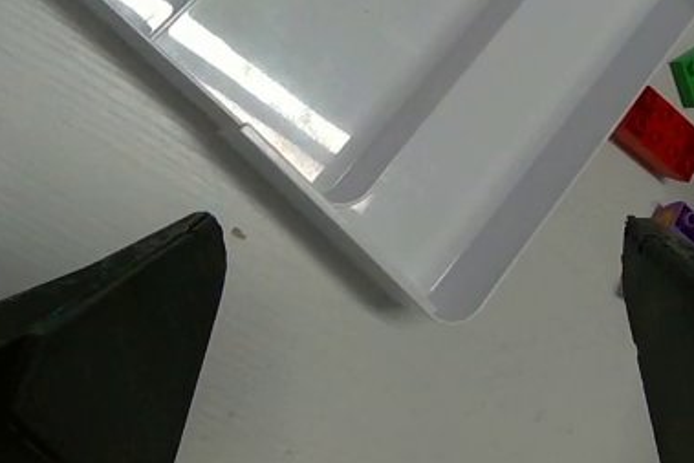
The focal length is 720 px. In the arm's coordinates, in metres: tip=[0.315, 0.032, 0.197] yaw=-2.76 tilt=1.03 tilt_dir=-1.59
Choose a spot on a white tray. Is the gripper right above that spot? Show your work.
White tray: at (416, 26)
Going straight down, the gripper lands at: (201, 201)
Gap right in the picture ≈ 0.100 m
Gap up in the picture ≈ 0.084 m
Picture right, in the arm's axes = (cos(yaw), sin(yaw)) = (cos(-2.76), sin(-2.76)) = (-0.928, -0.372)
Picture up, in the arm's axes = (-sin(yaw), cos(yaw)) = (0.372, -0.928)
Move = gap right · picture right + gap up · picture up = 0.100 · (-0.928, -0.372) + 0.084 · (0.372, -0.928) = (-0.062, -0.115) m
Goal = tip + move = (0.315, 0.032) + (-0.062, -0.115) = (0.253, -0.083) m
Distance to move = √((-0.062)² + (-0.115)²) = 0.131 m
Lined up (within 0.02 m)? 0.131 ≥ 0.02, so no
